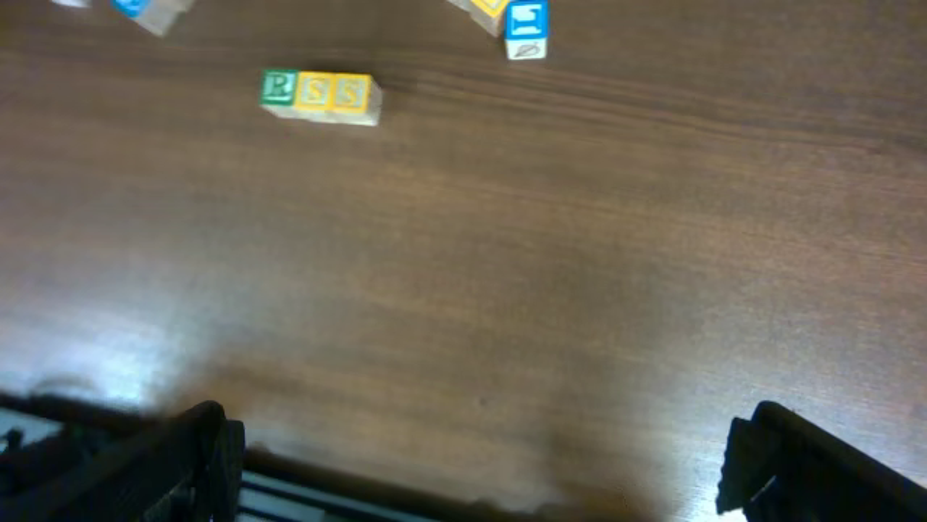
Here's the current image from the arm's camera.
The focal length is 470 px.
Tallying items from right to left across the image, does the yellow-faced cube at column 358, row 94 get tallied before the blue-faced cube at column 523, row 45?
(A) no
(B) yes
A
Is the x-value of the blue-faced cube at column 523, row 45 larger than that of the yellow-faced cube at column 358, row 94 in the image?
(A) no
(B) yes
B
